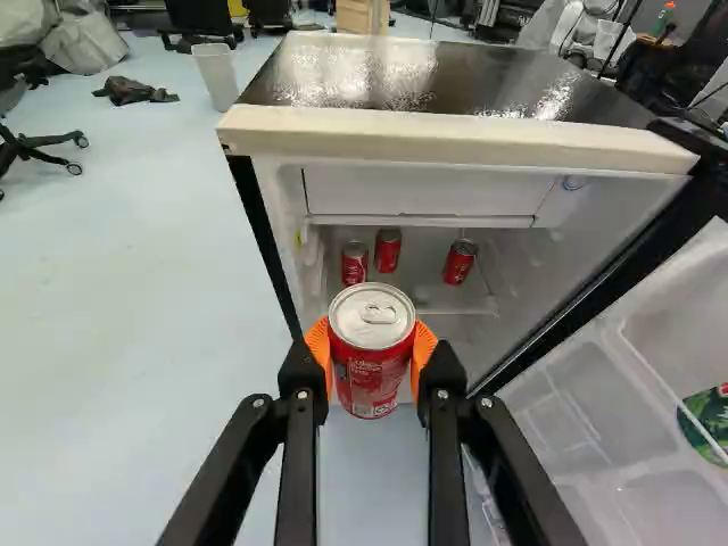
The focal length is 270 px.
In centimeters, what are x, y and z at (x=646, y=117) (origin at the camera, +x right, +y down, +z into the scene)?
(30.7, -18.9, 29.6)

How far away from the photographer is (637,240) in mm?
314

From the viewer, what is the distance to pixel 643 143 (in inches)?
9.69

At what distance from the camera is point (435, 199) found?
36.3 centimetres

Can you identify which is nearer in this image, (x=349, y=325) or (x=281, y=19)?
(x=349, y=325)

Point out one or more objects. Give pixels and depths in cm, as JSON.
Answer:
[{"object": "open fridge", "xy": [455, 146], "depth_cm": 22.7}, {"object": "red drink can", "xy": [373, 373], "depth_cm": 16.7}]

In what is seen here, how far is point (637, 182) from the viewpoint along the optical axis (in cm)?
29.7

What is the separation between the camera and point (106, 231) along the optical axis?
1233 millimetres

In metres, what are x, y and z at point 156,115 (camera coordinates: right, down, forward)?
(-1.693, -1.306, 2.055)

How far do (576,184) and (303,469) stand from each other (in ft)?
1.464

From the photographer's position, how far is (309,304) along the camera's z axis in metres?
0.454

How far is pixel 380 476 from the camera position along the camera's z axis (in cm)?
72.2

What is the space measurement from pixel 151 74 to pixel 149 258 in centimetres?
285.7

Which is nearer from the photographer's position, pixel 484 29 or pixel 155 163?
pixel 155 163

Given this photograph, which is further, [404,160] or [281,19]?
[281,19]

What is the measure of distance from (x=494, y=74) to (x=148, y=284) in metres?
1.296

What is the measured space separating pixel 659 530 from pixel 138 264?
1.600m

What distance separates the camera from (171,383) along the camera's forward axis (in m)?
0.830
